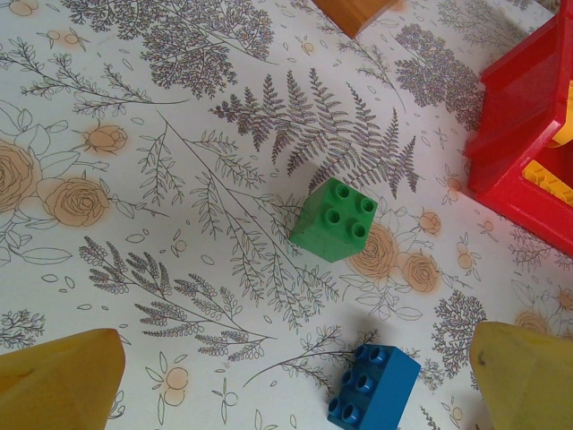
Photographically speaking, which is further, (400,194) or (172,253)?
(400,194)

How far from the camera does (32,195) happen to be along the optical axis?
6.91 inches

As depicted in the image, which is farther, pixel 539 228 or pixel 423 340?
pixel 539 228

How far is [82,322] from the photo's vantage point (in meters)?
0.17

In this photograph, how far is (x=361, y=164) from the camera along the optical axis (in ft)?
0.82

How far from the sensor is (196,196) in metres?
0.20

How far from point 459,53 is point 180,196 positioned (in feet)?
0.97

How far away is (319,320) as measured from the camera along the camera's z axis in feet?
0.68

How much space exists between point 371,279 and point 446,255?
68 mm

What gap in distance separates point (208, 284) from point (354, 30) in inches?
8.97

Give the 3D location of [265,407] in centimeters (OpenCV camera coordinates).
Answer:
(-1.3, 10.1, 18.3)

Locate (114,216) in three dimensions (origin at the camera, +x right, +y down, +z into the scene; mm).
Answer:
(-94, 0, 186)

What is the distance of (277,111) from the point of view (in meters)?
0.24

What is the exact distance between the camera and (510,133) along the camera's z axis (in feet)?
0.80

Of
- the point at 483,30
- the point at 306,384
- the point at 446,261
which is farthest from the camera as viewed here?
the point at 483,30

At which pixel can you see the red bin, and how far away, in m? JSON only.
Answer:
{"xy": [524, 133], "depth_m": 0.233}

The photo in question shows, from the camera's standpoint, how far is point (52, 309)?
16.4 centimetres

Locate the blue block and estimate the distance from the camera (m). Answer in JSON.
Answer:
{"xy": [372, 387], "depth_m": 0.177}

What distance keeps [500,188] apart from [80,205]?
0.857 feet
